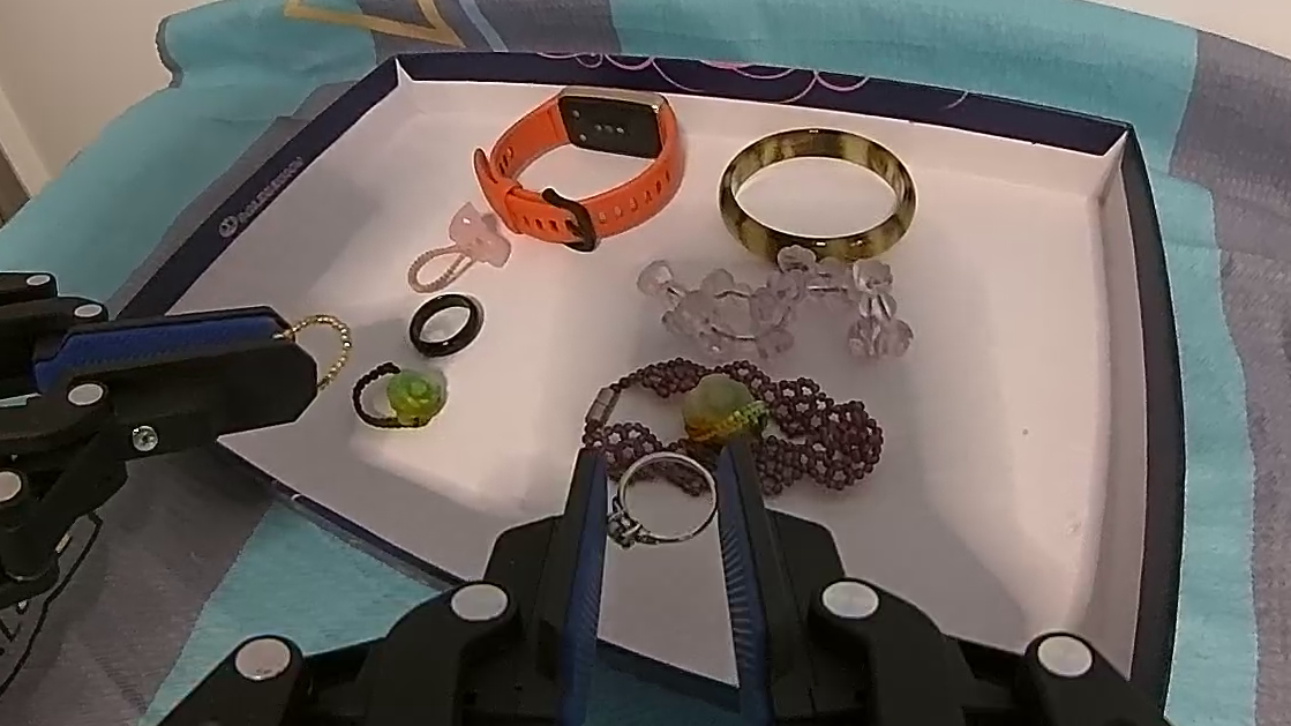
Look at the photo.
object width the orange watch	6.7 cm.
